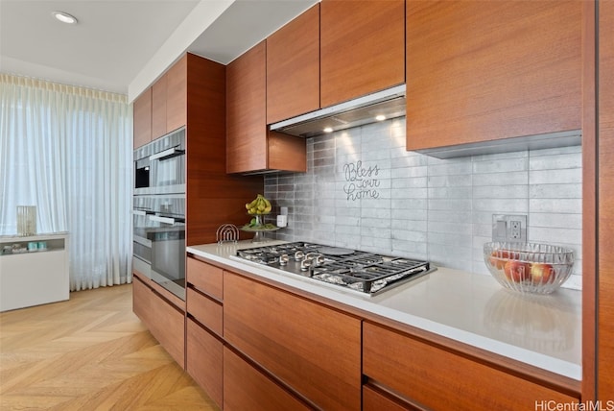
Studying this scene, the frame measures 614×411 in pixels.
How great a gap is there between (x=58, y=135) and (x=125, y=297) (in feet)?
6.97

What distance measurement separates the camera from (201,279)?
6.01 ft

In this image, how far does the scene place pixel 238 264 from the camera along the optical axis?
4.96ft

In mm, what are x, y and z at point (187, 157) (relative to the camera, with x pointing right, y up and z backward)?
(-785, 312, -2010)

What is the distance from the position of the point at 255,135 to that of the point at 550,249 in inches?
61.3

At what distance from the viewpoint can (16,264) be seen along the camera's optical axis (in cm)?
332

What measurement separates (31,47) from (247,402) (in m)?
3.08

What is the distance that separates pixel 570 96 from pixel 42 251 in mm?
4646

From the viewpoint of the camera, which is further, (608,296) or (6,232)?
(6,232)

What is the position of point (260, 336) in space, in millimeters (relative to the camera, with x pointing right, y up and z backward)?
(-206, -581, -1357)

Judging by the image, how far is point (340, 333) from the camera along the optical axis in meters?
1.01

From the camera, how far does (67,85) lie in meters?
3.77

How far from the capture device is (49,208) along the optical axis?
144 inches

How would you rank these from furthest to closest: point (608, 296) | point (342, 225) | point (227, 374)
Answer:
point (342, 225) → point (227, 374) → point (608, 296)

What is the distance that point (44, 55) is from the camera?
2559 mm

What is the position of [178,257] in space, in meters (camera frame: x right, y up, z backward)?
(-0.89, -0.36, -2.12)

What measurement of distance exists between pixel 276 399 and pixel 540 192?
131 cm

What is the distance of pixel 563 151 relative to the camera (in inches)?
42.6

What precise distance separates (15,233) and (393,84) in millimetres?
4352

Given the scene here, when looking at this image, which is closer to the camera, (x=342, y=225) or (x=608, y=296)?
(x=608, y=296)

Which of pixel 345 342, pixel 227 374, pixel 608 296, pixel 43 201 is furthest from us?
pixel 43 201

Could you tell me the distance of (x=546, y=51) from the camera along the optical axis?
2.71ft

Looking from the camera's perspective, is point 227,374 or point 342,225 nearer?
point 227,374
